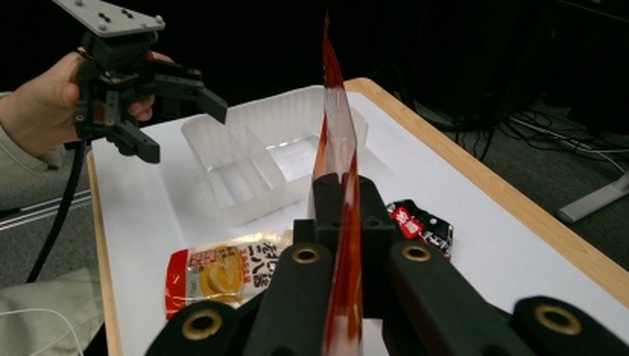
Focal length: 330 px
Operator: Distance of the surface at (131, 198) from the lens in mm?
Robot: 465
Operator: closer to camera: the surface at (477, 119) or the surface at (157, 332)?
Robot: surface at (157, 332)
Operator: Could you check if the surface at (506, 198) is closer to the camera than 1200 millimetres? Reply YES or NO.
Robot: YES
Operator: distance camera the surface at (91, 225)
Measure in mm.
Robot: 1237
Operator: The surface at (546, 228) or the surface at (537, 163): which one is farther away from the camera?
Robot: surface at (537, 163)
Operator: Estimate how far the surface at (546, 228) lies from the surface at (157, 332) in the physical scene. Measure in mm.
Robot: 522
